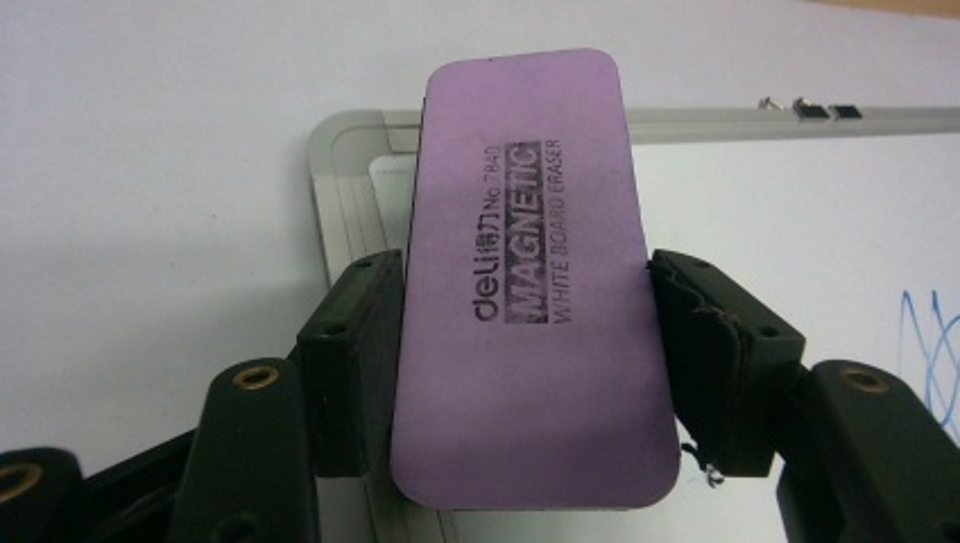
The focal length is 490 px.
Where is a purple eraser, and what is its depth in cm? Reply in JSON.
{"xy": [535, 428], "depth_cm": 8.4}
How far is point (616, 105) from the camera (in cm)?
11.9
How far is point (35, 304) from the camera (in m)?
0.117
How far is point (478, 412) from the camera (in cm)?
8.6
